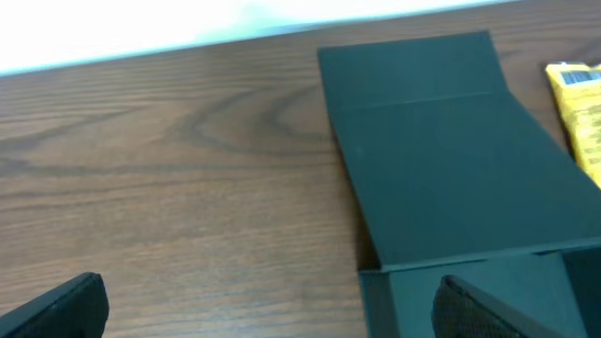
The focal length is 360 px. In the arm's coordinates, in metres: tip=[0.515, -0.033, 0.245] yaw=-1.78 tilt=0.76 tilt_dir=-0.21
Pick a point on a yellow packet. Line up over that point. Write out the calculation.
Yellow packet: pixel (582, 82)
Where the gripper would land: (263, 283)
Error right in the picture ~ 0.328 m
Error up in the picture ~ 0.202 m
Picture right, in the arm's axes = (cos(yaw), sin(yaw)) = (cos(-1.78), sin(-1.78)) = (-0.208, -0.978)
Picture up, in the arm's axes = (-sin(yaw), cos(yaw)) = (0.978, -0.208)
Move = error right * picture right + error up * picture up = 0.328 * (-0.208, -0.978) + 0.202 * (0.978, -0.208) = (0.129, -0.363) m
Goal = tip + move = (0.515, -0.033) + (0.129, -0.363) = (0.644, -0.396) m
Distance to move = sqrt(0.129**2 + (-0.363)**2) = 0.385 m
Already lined up (within 0.02 m)? 0.385 >= 0.02, so no
